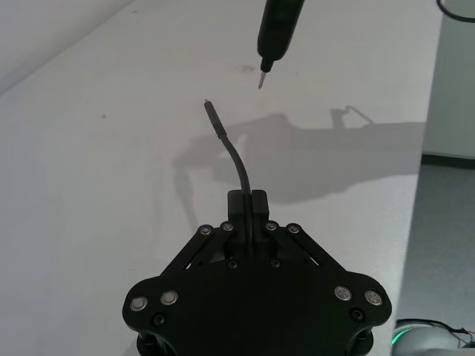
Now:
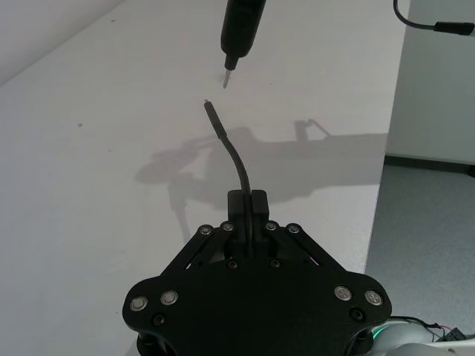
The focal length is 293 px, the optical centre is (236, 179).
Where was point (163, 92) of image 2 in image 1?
[188, 81]
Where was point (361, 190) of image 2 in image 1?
[399, 183]
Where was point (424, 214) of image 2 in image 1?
[454, 213]
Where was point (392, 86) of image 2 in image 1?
[434, 73]
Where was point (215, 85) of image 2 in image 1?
[242, 74]
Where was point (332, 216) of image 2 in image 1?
[370, 211]
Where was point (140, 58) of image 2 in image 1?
[164, 48]
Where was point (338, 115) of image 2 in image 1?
[373, 104]
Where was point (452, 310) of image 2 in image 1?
out of view
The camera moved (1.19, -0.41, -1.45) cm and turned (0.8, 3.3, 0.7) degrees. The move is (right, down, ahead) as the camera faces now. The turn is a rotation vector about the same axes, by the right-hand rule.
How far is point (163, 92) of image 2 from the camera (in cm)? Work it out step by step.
In image 1: (188, 81)
Lens distortion: small
Corrected for the turn = (188, 81) rotated by (-0.8, -3.3, -0.7) degrees = (170, 85)
Parallax in x = 170 − 163 = 7 px, too small to triangulate
Estimated depth ≈ 39.8 cm
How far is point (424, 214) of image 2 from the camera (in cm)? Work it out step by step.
In image 1: (454, 213)
Lens distortion: small
Corrected for the turn = (454, 213) rotated by (-0.8, -3.3, -0.7) degrees = (430, 213)
Parallax in x = 430 − 424 = 6 px, too small to triangulate
Estimated depth ≈ 108.7 cm
